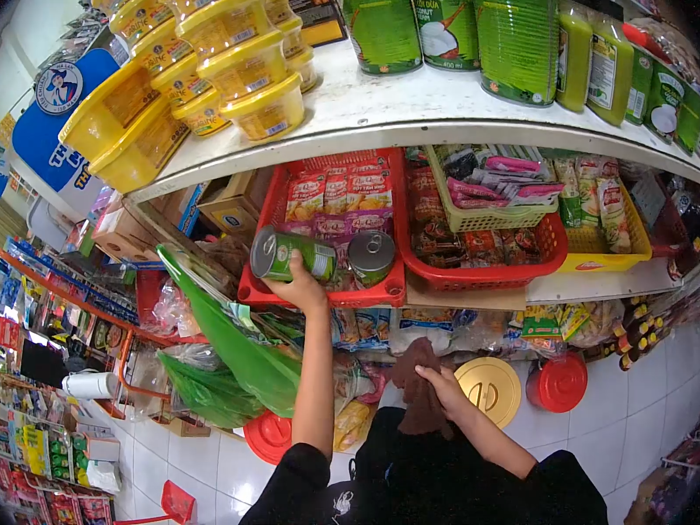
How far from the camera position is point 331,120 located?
199mm

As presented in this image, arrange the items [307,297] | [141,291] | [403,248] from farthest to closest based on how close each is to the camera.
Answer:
[141,291], [403,248], [307,297]

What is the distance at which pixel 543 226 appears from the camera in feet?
1.362

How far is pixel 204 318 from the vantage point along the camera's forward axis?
459 mm

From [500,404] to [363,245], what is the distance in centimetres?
88.8

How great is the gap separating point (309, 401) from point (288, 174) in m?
0.576

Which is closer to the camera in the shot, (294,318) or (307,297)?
(307,297)

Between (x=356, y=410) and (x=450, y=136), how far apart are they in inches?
43.81

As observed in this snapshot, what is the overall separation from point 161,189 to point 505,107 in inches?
14.34

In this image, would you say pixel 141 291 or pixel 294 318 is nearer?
pixel 294 318

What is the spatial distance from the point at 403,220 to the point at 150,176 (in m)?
0.388

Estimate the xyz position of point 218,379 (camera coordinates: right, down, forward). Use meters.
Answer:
(-0.370, 0.332, 0.653)

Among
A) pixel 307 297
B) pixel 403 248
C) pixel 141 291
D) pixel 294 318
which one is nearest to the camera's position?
pixel 307 297

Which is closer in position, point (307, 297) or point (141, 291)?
point (307, 297)

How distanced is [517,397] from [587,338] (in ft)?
1.166

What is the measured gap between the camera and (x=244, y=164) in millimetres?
223

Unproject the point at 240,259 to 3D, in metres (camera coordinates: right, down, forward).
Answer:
(-0.217, -0.006, 0.506)

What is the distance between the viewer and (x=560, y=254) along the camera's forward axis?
35.8 cm

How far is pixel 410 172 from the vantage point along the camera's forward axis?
561 mm

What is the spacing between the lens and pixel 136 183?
8.91 inches

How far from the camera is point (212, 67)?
139 millimetres

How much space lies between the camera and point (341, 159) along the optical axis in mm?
715

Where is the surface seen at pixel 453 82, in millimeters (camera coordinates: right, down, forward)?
(100, -171, 202)
